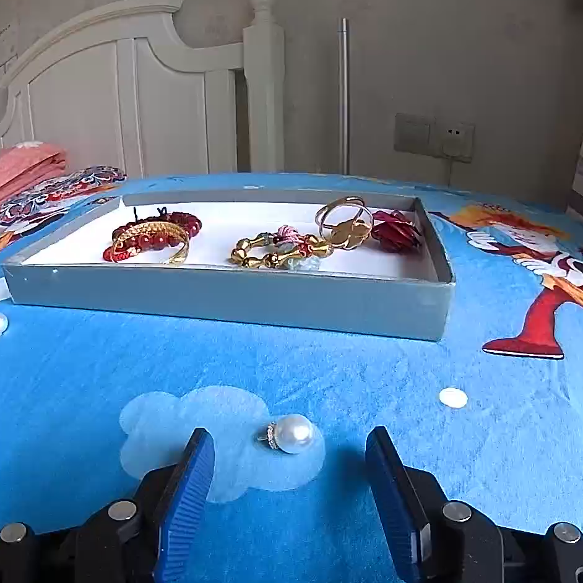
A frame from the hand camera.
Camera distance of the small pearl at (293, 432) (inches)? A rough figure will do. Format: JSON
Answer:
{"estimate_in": 5}
